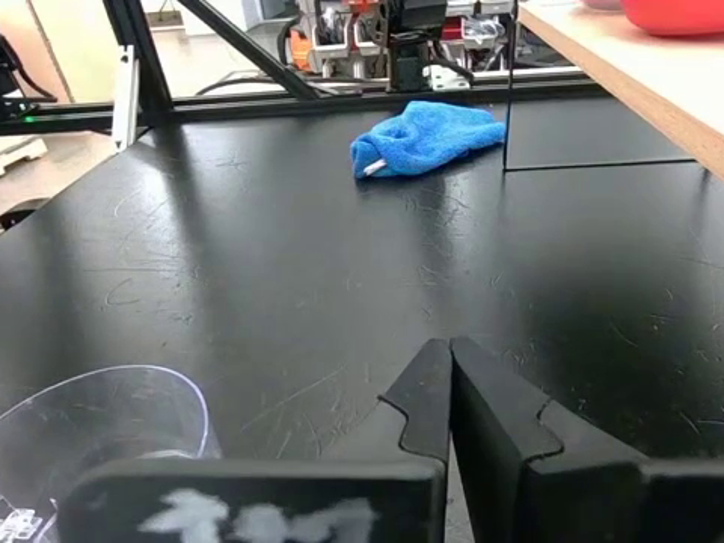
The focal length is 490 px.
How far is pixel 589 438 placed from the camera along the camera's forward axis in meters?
0.058

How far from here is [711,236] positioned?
340 mm

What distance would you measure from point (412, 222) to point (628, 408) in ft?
0.735

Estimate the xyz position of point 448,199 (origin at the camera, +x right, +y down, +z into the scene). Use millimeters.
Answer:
(78, -64, 431)

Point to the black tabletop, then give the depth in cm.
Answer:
(365, 287), 33.7 cm

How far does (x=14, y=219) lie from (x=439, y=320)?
1.461 ft

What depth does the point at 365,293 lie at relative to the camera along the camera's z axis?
0.331 meters

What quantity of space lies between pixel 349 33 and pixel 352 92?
1.659 metres

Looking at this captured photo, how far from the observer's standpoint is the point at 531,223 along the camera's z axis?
381 mm

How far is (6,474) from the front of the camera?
16.0cm

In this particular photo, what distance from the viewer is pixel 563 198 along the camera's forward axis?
0.411 metres

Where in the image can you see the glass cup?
[80,438]

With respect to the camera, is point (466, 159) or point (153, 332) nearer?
point (153, 332)

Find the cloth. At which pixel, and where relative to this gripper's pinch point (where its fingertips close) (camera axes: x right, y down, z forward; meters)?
(427, 136), offset (0.049, -0.158, 0.391)

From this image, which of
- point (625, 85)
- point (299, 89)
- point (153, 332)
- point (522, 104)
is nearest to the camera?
point (625, 85)

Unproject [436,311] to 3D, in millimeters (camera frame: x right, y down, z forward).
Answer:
(48, 25, 307)

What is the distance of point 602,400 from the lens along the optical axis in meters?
0.235

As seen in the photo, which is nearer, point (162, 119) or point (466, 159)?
point (466, 159)

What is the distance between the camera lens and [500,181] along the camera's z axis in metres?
0.452

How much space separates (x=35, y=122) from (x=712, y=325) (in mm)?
874
